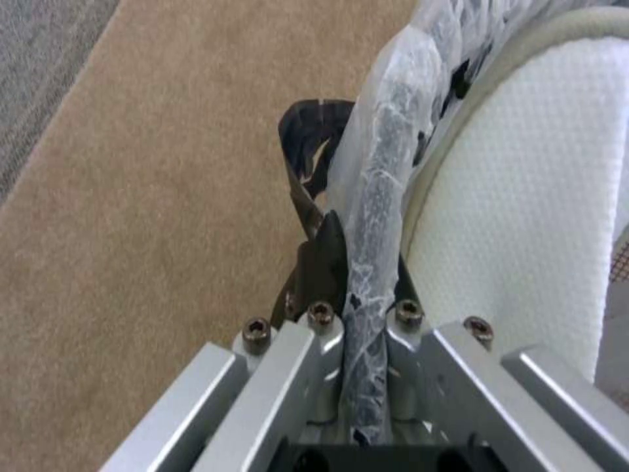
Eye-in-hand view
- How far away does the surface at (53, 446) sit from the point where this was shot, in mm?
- ~311 mm
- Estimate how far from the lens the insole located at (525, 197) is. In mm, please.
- ~140 mm
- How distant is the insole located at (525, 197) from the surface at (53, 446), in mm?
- ~424 mm
